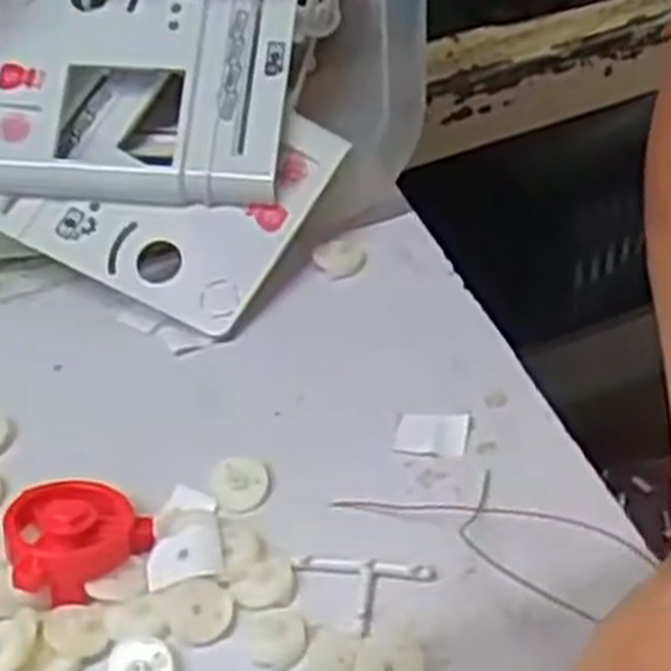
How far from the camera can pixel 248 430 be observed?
0.44 m

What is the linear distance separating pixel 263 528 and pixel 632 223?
76.1 cm

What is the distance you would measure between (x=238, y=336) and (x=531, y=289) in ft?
2.25

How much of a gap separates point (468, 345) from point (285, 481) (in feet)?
0.35

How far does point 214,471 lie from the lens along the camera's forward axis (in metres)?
0.43

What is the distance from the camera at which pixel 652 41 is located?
616 mm

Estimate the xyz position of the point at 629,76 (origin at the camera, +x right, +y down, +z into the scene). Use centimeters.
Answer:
(16.5, -14.5, 62.3)

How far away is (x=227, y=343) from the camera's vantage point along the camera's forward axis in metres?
0.48

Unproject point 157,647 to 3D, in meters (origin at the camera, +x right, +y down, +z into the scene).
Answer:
(-0.062, 0.108, 0.371)

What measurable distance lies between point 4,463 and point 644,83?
412 millimetres

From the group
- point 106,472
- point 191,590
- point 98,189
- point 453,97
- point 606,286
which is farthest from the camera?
point 606,286

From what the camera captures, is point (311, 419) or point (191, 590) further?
point (311, 419)

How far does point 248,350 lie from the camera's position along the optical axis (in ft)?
1.57

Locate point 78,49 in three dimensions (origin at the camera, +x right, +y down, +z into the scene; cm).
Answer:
(-11.9, -13.2, 50.4)

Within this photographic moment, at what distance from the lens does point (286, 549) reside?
0.40 meters

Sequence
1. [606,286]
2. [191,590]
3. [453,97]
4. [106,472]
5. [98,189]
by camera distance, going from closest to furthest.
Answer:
[191,590], [106,472], [98,189], [453,97], [606,286]

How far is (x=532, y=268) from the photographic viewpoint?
109.3 cm

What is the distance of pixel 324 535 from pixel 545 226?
0.69 m

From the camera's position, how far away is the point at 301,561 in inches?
15.61

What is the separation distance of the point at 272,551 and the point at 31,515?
97 millimetres

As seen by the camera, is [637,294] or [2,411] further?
[637,294]

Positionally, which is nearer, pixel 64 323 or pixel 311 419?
pixel 311 419

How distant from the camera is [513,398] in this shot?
449 mm
